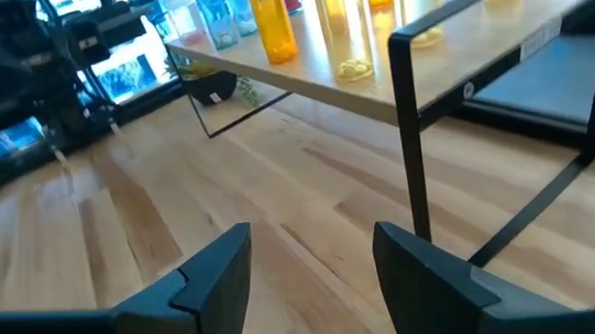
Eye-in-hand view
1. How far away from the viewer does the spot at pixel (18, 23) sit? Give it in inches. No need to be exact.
about 18in
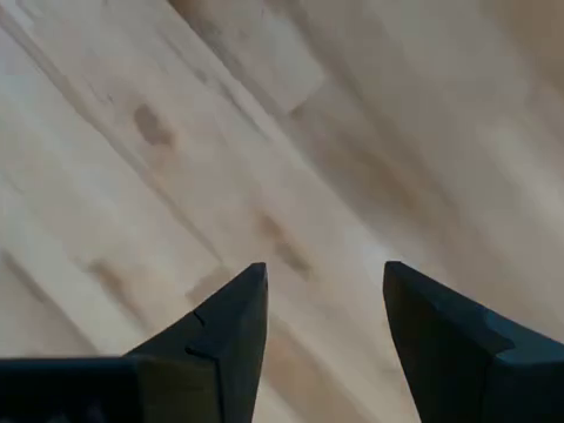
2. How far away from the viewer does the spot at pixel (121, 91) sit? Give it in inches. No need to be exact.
about 10in
